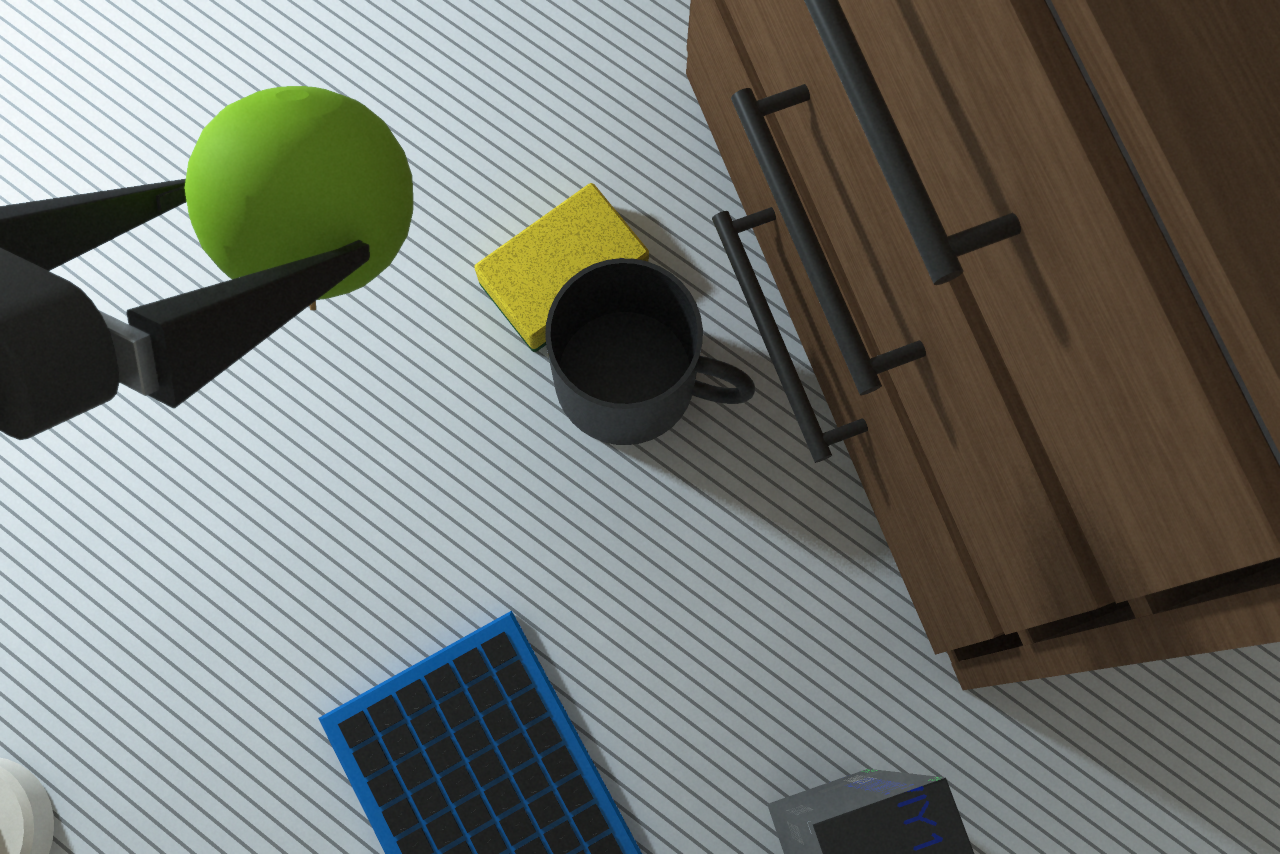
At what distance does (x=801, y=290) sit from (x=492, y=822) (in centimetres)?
36.1

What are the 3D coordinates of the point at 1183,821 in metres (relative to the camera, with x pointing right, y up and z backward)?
(0.324, -0.235, -0.790)

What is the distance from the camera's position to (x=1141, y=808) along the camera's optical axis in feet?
2.597

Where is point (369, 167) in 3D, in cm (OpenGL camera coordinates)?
(-9.5, 9.1, -46.7)

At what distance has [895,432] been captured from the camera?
2.307ft

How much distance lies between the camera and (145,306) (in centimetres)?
39.6

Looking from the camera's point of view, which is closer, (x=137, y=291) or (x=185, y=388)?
(x=185, y=388)

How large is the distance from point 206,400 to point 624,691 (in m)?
0.323

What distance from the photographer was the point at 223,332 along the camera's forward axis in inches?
16.13

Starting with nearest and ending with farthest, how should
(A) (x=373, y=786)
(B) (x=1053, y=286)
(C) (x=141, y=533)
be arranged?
(B) (x=1053, y=286) < (A) (x=373, y=786) < (C) (x=141, y=533)

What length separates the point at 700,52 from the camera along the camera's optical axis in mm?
819

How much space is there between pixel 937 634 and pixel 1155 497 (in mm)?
349

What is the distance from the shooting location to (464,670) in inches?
31.10

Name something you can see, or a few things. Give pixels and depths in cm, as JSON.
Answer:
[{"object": "mug", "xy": [631, 352], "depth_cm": 85.0}]

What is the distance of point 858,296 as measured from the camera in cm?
67.9

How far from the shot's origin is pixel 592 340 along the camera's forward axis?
33.53 inches

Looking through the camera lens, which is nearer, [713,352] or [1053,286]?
[1053,286]

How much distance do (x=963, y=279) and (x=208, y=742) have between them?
527 mm
